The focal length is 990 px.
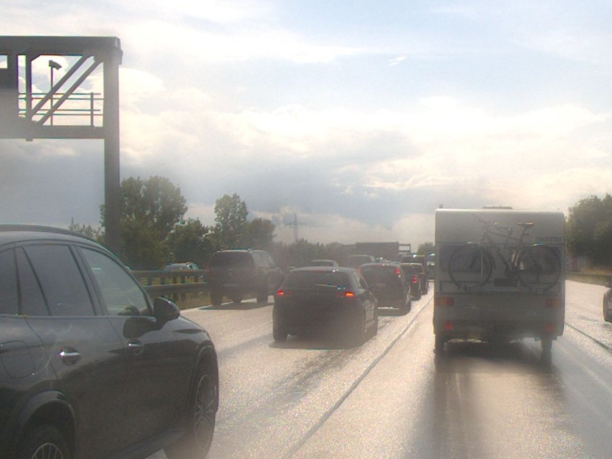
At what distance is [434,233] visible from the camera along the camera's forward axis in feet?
51.8

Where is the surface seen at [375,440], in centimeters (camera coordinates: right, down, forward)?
(61, 178, 866)

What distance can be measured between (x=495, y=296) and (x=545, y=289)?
0.80 meters

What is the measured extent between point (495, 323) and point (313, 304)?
3.90 meters

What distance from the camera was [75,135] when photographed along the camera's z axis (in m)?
31.1

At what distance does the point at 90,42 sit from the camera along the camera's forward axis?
31302mm

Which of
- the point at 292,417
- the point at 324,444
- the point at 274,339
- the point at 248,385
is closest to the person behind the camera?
the point at 324,444

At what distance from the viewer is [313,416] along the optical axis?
9850mm

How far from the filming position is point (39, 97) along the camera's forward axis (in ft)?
103

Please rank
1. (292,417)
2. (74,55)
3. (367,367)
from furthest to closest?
(74,55)
(367,367)
(292,417)

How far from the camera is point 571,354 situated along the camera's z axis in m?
15.4

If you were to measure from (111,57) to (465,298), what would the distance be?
1852cm

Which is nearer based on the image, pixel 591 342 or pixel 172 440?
pixel 172 440

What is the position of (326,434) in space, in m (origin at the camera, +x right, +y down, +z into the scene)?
(0.18, 1.73, 8.71)

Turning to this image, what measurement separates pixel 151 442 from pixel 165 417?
0.23 meters

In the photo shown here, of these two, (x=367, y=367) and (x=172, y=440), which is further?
(x=367, y=367)

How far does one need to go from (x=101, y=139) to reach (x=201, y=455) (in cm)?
2456

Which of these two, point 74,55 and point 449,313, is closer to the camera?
point 449,313

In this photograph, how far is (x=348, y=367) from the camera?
46.8 feet

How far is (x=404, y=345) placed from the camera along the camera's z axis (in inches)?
727

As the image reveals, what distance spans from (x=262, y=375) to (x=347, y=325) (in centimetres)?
501

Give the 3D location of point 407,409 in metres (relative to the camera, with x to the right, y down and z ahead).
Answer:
(1.05, 1.79, 10.21)

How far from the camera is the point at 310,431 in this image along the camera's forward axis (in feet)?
29.7
